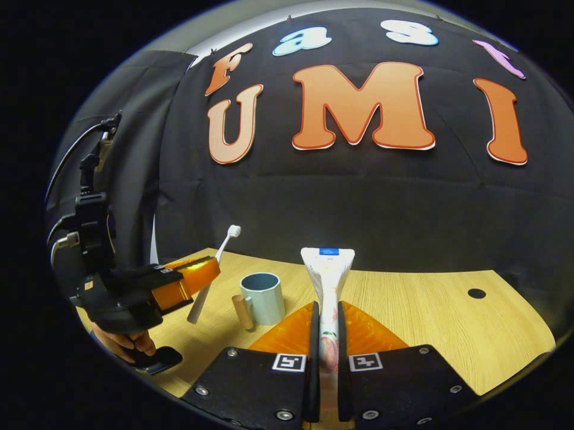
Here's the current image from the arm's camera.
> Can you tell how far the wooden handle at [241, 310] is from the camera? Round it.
11 in
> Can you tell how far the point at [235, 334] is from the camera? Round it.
11 in
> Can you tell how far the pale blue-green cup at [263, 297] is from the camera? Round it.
11 in
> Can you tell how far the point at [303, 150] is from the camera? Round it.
18 in
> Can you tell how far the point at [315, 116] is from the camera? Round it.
17 in
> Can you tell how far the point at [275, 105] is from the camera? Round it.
18 in
